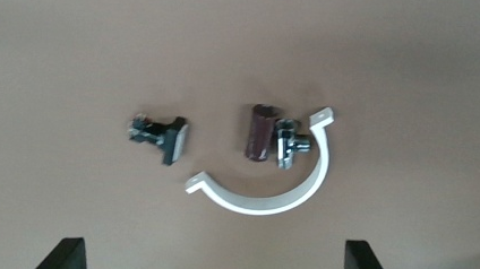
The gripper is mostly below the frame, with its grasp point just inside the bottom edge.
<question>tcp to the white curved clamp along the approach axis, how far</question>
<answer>~37.4 cm</answer>
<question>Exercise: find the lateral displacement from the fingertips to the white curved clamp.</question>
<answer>Right by 6.4 cm</answer>
